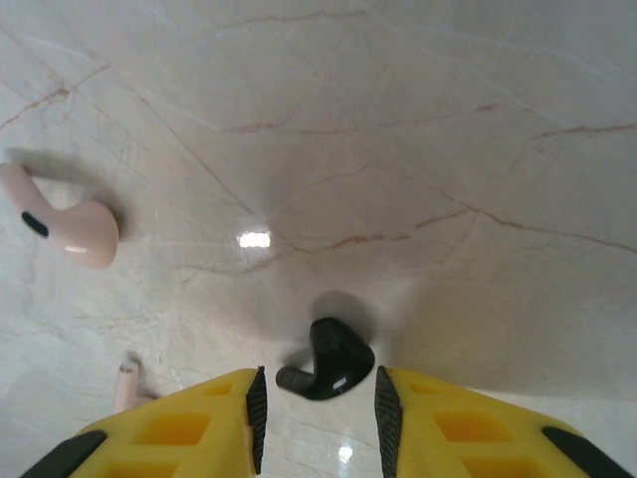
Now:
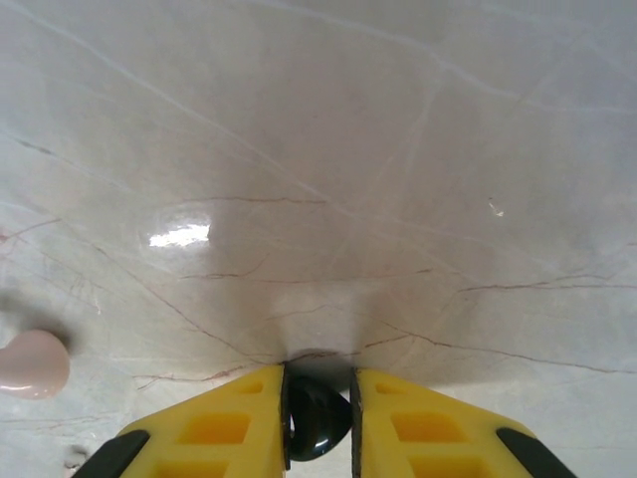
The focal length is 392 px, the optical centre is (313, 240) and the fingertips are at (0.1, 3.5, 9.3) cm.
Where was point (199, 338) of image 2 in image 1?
[237, 214]
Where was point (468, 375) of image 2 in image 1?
[545, 274]
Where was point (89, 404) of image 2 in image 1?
[140, 301]
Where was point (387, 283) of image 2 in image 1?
[440, 128]
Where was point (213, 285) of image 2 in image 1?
[250, 140]
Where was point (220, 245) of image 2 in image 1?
[255, 84]
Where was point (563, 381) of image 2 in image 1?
out of view
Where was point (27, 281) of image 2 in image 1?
[85, 144]
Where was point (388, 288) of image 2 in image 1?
[441, 136]
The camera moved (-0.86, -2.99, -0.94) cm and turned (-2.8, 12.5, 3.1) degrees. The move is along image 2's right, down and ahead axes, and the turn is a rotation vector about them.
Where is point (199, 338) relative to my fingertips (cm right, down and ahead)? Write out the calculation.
Match in image 1: (237, 214)
Lens distortion: small
Corrected for the turn = (237, 214) rotated by (2.8, -12.5, -3.1) degrees = (140, 199)
Parallax in y = 199 - 338 = -139 px
Pixels from centre = 199 - 240 = -41 px
Depth = (focal length * move down - pixels from centre * move ahead) / parallax = (392 * (-2.99) - (-41) * (-0.94)) / (-139) = (-1172.08 - 38.54) / (-139) = -1210.62 / (-139) = 8.7 cm
Right of the camera = (x - centre x) * depth / focal length = (199 - 313) * 8.7 / 392 = -2.5 cm
Down from the camera = (y - centre y) * depth / focal length = (338 - 240) * 8.7 / 392 = 2.2 cm
From the fingertips = (right, down, depth) - fingertips = (-2.5, 2.2, 8.7) - (0.1, 3.5, 9.3) = (-2.6, -1.3, -0.6) cm
Between the fingers? maybe
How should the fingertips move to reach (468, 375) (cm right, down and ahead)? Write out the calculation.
Match in image 1: (545, 274)
Lens distortion: small
Corrected for the turn = (545, 274) rotated by (2.8, -12.5, -3.1) degrees = (442, 243)
Parallax in y = 243 - 375 = -132 px
Pixels from centre = 243 - 240 = 3 px
Depth = (focal length * move down - pixels from centre * move ahead) / parallax = (392 * (-2.99) - 3 * (-0.94)) / (-132) = (-1172.08 - (-2.82)) / (-132) = -1169.26 / (-132) = 8.9 cm
Right of the camera = (x - centre x) * depth / focal length = (468 - 313) * 8.9 / 392 = 3.5 cm
Down from the camera = (y - centre y) * depth / focal length = (375 - 240) * 8.9 / 392 = 3.1 cm
From the fingertips = (right, down, depth) - fingertips = (3.5, 3.1, 8.9) - (0.1, 3.5, 9.3) = (3.4, -0.4, -0.4) cm
Between the fingers? maybe
